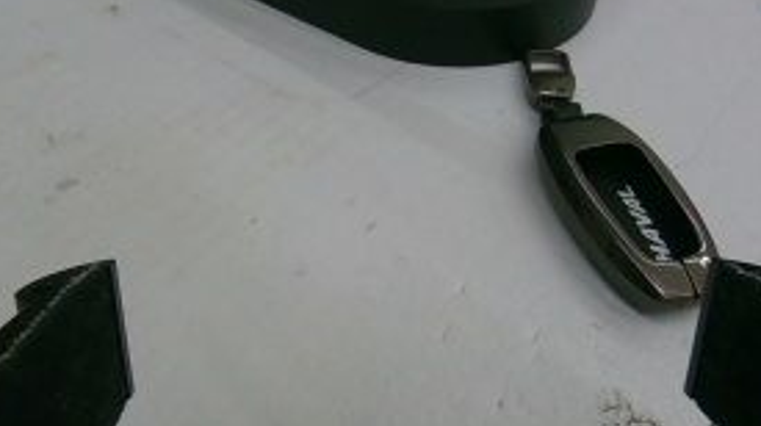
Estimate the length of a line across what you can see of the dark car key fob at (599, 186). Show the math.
True size ≈ 4.1 cm
Opposite edges: (561, 218), (648, 148)
Size in the image = √((648 − 561)² + (218 − 148)²) = 112 px
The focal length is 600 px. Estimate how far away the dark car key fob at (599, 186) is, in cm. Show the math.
Depth = focal length × true size / size in the image = 600 × 4.1 / 112 = 22.0 cm
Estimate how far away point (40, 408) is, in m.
0.070
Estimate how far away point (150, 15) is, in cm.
33.0
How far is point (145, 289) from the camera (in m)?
0.208
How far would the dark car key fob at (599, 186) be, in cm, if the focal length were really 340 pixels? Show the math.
Depth = focal length × true size / size in the image = 340 × 4.1 / 112 = 12.4 cm
